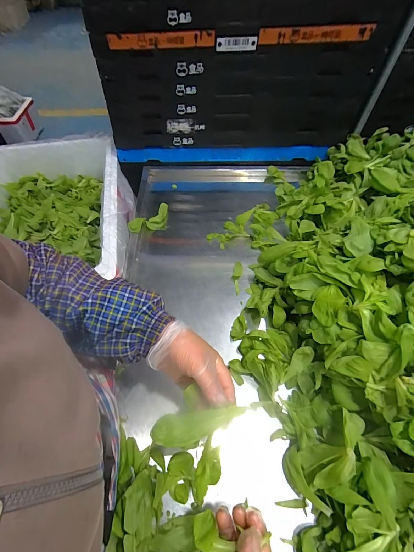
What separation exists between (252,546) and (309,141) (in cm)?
84.1

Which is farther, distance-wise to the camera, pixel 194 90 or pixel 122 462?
pixel 194 90

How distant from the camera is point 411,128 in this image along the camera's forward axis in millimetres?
801

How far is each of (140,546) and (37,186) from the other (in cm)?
90.0

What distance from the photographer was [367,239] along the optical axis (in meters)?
0.497

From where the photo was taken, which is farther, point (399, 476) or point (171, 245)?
point (171, 245)

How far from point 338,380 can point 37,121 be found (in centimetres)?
277.3

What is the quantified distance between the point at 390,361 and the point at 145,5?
779 mm

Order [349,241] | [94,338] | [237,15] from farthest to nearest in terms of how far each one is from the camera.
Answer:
[237,15] → [349,241] → [94,338]

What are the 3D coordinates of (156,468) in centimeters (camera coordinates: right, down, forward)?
(-7.9, 29.2, 38.8)

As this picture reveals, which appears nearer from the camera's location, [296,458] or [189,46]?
[296,458]

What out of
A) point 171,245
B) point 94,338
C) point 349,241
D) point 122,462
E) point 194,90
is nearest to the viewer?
point 94,338

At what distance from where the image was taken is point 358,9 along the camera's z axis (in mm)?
599

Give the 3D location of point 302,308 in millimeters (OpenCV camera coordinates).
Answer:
(158, 61, 482)

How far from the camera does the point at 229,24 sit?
60.6 cm

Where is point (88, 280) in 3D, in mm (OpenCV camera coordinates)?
(-163, 9, 359)

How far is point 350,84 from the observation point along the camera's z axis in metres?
0.699

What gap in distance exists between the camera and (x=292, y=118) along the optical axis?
2.428 ft

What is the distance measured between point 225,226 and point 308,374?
1.247ft

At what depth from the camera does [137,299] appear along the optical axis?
0.345 meters

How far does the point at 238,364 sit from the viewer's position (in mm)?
477

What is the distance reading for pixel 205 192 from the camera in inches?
34.39

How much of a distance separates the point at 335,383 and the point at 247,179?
0.606 meters
